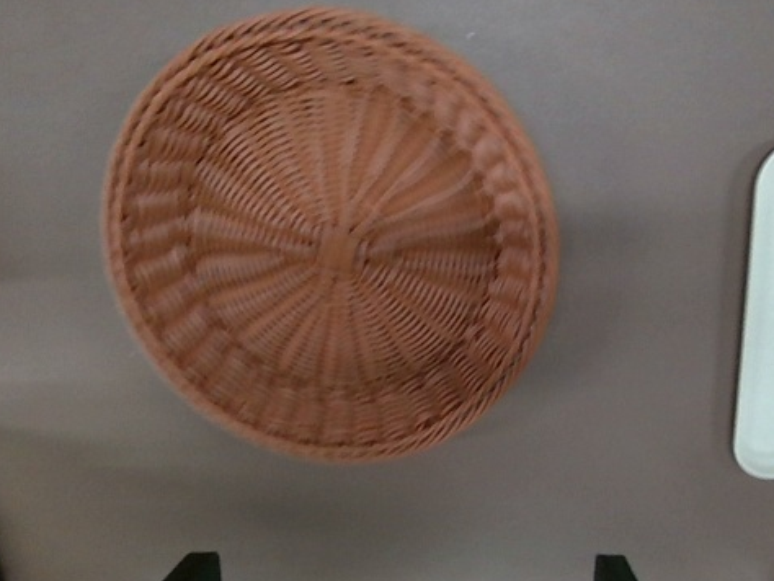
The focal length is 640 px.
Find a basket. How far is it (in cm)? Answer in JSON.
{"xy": [330, 230], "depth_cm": 44.6}
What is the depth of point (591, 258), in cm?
45.9
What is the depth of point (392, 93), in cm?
41.1
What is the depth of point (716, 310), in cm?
47.3
